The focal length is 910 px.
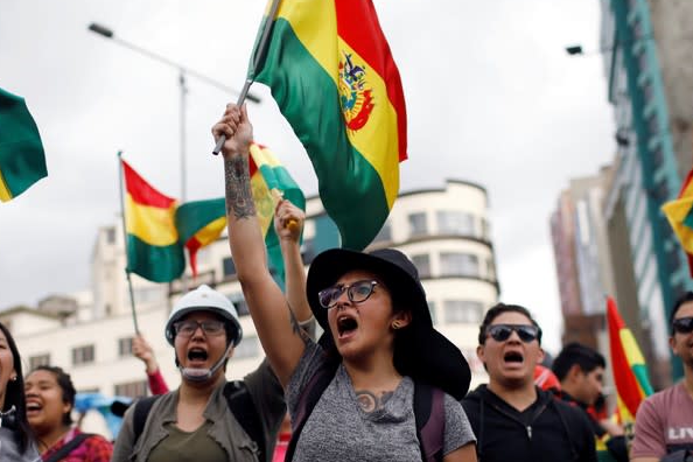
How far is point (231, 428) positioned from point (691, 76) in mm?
16022

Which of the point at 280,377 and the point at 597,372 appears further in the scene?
the point at 597,372

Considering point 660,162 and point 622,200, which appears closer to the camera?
point 660,162

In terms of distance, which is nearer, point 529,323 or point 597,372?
point 529,323

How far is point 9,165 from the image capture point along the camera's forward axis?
438 centimetres

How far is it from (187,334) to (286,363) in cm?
155

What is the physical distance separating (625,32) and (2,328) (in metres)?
33.3

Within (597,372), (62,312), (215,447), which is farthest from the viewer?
(62,312)

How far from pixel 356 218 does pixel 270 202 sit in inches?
82.6

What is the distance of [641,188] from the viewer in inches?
1529

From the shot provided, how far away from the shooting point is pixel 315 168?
3.76 metres

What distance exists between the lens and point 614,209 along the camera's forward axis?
196 ft

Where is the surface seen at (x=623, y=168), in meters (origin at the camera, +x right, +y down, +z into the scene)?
(14.20, -3.20, 47.03)

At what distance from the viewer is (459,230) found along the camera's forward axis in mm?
52138

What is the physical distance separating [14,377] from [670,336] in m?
3.44

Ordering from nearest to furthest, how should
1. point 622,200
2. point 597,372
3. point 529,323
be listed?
point 529,323 < point 597,372 < point 622,200

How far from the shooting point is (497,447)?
4.60 meters

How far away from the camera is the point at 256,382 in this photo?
14.2ft

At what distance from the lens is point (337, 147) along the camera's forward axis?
384 cm

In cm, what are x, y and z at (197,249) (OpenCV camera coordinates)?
(-153, 19, 939)

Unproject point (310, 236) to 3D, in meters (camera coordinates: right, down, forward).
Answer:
(-2.01, 0.30, 51.51)

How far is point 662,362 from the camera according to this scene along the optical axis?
47.3 metres

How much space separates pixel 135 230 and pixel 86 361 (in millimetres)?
48794
